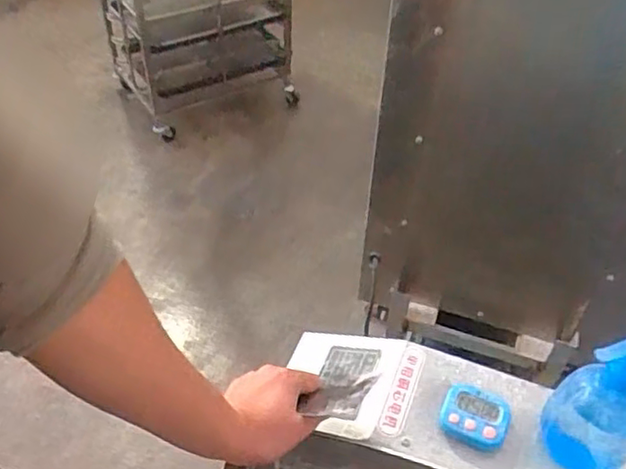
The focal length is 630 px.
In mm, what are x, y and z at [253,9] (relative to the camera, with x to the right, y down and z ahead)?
(-231, -878, 2444)

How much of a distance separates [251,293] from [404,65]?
1087mm

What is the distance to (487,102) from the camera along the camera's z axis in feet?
3.482

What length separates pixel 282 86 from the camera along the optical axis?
2.731 meters

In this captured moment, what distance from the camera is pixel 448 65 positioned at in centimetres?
102.3

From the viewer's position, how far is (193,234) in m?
2.354

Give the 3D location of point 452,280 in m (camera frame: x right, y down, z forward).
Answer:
(0.294, 0.096, 1.332)

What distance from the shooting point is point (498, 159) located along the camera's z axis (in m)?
1.128

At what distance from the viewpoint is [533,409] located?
0.693m

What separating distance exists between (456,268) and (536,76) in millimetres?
462

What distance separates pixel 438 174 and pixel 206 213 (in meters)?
1.315

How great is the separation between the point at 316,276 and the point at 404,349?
1448 millimetres

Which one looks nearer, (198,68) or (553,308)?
(553,308)

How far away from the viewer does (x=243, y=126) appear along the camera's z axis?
2596 millimetres

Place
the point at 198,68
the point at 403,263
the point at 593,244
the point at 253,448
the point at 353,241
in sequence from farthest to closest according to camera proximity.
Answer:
1. the point at 198,68
2. the point at 353,241
3. the point at 403,263
4. the point at 593,244
5. the point at 253,448

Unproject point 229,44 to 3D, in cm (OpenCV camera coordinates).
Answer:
(-34.4, -78.4, 258.7)

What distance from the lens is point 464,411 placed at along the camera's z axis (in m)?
0.674

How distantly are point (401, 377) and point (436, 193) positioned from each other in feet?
1.920

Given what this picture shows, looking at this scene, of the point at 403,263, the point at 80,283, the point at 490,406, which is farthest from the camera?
the point at 403,263

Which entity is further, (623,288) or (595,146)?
(623,288)

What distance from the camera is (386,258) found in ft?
4.463

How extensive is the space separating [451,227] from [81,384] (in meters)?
0.925

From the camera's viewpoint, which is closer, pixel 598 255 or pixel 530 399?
pixel 530 399
